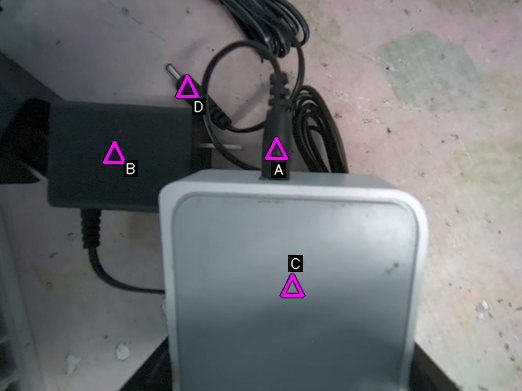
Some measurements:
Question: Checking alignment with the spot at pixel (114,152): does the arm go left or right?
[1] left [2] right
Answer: 1

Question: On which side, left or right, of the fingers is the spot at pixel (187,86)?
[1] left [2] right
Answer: 1

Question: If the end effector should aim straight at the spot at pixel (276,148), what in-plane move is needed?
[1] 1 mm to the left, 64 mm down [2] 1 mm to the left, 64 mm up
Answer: 2

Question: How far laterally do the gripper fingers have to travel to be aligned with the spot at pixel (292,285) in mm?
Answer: 3 mm to the right.

